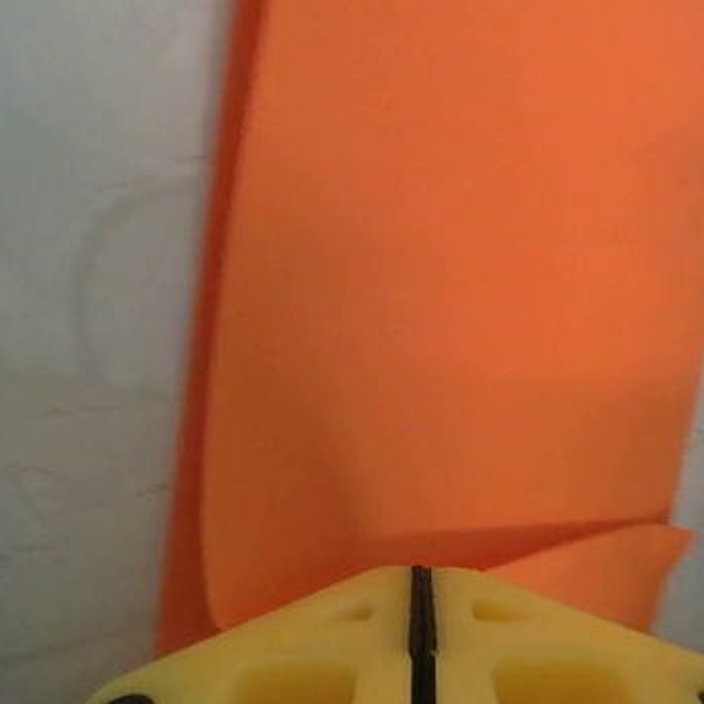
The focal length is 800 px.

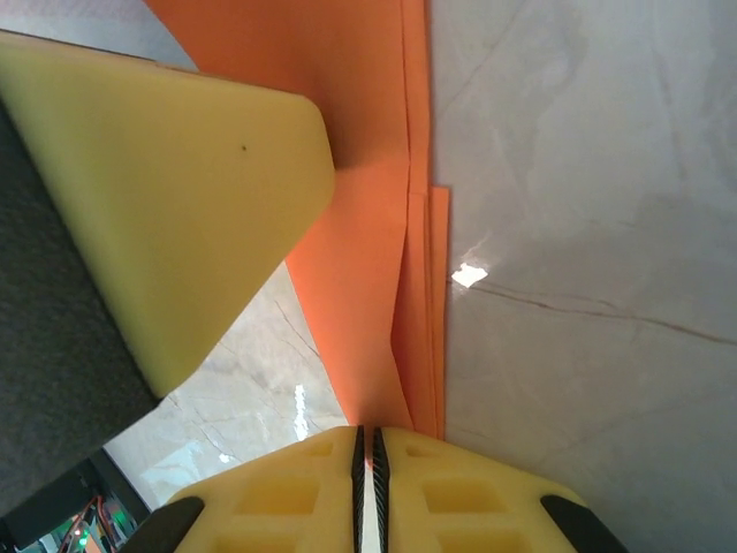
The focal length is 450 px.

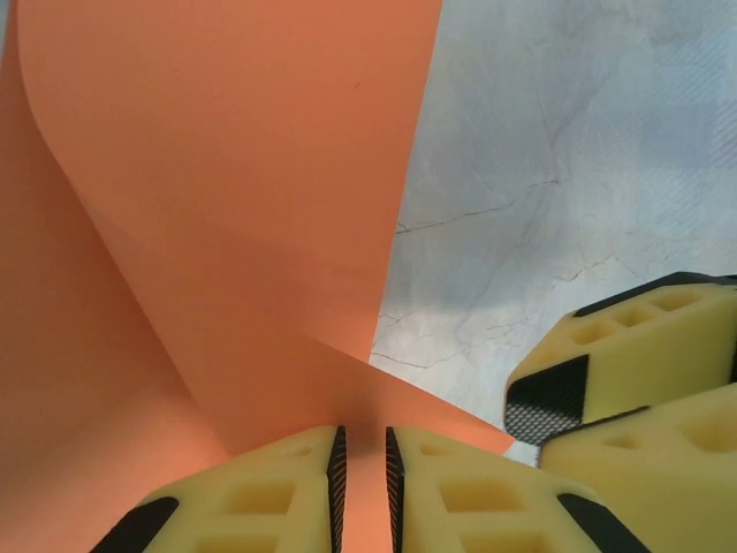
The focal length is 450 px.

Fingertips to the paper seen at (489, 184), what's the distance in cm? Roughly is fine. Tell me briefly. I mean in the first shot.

Distance from the fingertips to the paper seen at (489, 184): 5cm.

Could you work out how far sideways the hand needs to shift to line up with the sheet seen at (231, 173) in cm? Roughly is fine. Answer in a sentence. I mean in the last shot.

Measured sideways from the fingers, the position of the sheet seen at (231, 173) is 3cm left.

